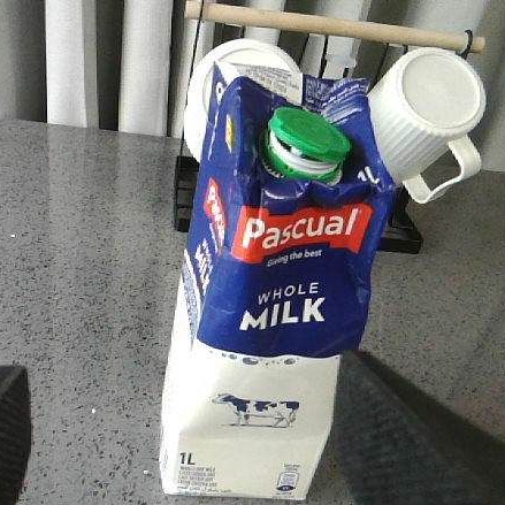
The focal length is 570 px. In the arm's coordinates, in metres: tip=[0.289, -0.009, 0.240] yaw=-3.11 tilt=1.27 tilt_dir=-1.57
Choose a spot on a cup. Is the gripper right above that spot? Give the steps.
Cup: pixel (428, 102)
Where the gripper would land: below the image
Gap right in the image ≈ 0.178 m
Gap up in the image ≈ 0.326 m
Image right, in the arm's axes = (cos(yaw), sin(yaw)) = (cos(-3.11), sin(-3.11)) = (-1.000, -0.032)
Image up, in the arm's axes = (-sin(yaw), cos(yaw)) = (0.032, -1.000)
Move = gap right · image right + gap up · image up = 0.178 · (-1.000, -0.032) + 0.326 · (0.032, -1.000) = (-0.168, -0.332) m
Goal = tip + move = (0.289, -0.009) + (-0.168, -0.332) = (0.121, -0.341) m
Distance to move = √((-0.168)² + (-0.332)²) = 0.372 m
Lined up (within 0.02 m)? 0.372 ≥ 0.02, so no
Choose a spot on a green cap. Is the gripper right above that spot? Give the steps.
Green cap: pixel (305, 131)
Where the gripper would land: below the image
Gap right in the image ≈ 0.037 m
Gap up in the image ≈ 0.111 m
Image right, in the arm's axes = (cos(yaw), sin(yaw)) = (cos(-3.11), sin(-3.11)) = (-1.000, -0.032)
Image up, in the arm's axes = (-sin(yaw), cos(yaw)) = (0.032, -1.000)
Move = gap right · image right + gap up · image up = 0.037 · (-1.000, -0.032) + 0.111 · (0.032, -1.000) = (-0.033, -0.112) m
Goal = tip + move = (0.289, -0.009) + (-0.033, -0.112) = (0.256, -0.121) m
Distance to move = √((-0.033)² + (-0.112)²) = 0.117 m
Lined up (within 0.02 m)? 0.117 ≥ 0.02, so no
